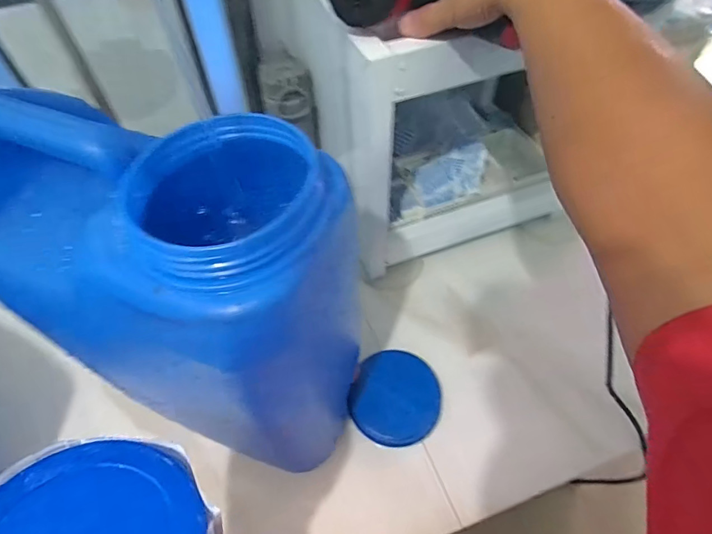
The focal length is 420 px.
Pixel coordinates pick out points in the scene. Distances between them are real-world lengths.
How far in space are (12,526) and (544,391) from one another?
0.565 meters

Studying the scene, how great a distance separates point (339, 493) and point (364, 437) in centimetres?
7.2

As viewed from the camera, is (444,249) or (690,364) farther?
(444,249)

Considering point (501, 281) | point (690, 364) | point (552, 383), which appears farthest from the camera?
point (501, 281)

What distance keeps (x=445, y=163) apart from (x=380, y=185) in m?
0.220

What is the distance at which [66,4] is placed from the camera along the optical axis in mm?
482

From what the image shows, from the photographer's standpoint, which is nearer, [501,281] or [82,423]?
[82,423]

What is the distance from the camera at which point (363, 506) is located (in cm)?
51.2

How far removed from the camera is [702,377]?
7.94 inches

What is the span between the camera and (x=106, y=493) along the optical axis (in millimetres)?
221

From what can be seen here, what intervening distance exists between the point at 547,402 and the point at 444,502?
189 mm

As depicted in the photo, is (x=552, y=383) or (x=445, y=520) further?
(x=552, y=383)

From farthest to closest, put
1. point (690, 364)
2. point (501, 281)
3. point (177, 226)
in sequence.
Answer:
1. point (501, 281)
2. point (177, 226)
3. point (690, 364)

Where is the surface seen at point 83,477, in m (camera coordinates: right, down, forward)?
(-0.149, 0.114, 0.224)

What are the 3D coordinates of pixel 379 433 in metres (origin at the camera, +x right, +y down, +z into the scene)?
(0.029, 0.211, 0.540)

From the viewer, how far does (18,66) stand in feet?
1.668

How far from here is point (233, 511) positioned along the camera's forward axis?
0.489 m

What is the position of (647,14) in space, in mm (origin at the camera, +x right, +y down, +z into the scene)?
(300, -262, 455)

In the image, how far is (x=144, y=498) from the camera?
22.4cm

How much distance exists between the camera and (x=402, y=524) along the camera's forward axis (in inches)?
19.77

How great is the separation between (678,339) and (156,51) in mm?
643

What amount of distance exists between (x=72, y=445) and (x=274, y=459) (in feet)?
0.904

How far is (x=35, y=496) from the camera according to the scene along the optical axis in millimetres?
212
